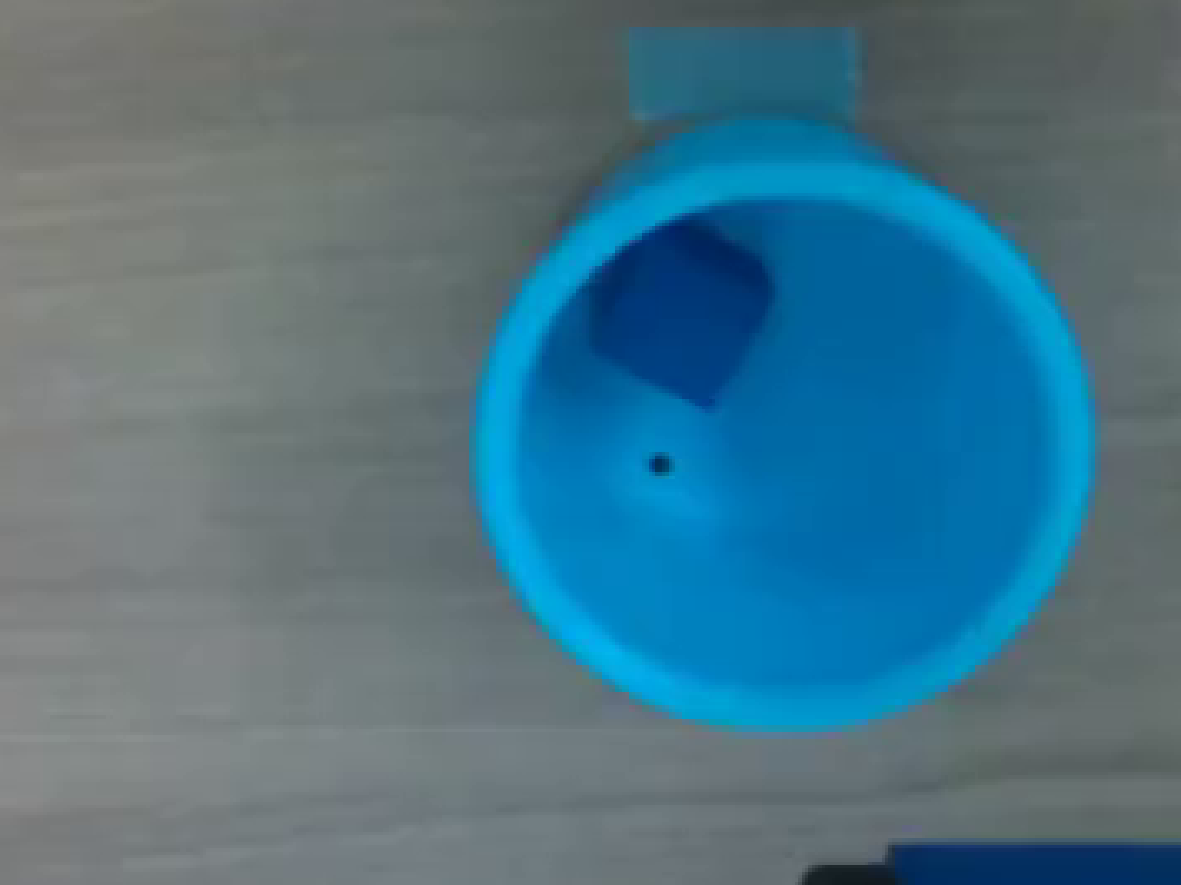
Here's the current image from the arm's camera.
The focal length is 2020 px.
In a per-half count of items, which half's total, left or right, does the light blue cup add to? right
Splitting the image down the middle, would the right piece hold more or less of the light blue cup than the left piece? more
